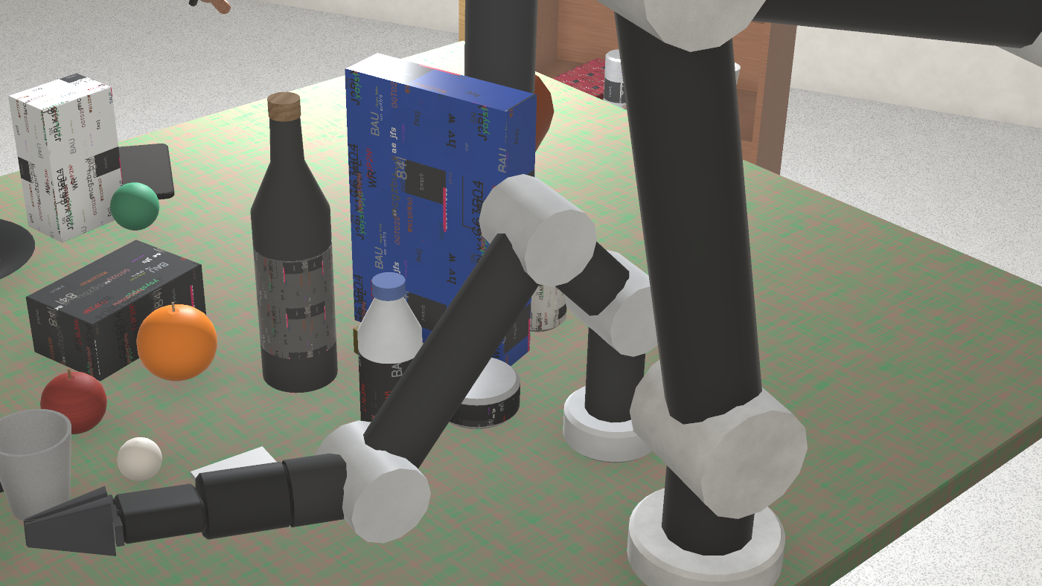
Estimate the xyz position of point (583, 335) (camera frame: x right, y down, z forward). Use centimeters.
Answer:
(6.6, 4.6, 164.1)

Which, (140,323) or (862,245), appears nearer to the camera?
(140,323)

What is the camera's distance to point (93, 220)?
1.82 metres

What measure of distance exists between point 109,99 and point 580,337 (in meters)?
0.62

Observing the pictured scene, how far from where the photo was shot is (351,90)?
59.91 inches

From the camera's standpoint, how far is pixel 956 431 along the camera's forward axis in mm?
1499

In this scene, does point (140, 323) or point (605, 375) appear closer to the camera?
point (605, 375)

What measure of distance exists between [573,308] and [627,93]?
381 mm

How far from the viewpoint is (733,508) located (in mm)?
1227

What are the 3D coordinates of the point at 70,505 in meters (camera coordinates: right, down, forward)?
(-0.352, 0.166, 1.199)

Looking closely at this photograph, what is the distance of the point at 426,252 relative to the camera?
1.56 m

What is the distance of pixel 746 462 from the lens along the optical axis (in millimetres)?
1209

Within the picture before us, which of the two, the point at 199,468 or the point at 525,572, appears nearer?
the point at 525,572

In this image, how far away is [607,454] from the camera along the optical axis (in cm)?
143.4

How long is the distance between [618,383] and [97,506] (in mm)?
485

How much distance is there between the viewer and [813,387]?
1.56 metres

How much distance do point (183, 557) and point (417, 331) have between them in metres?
0.29
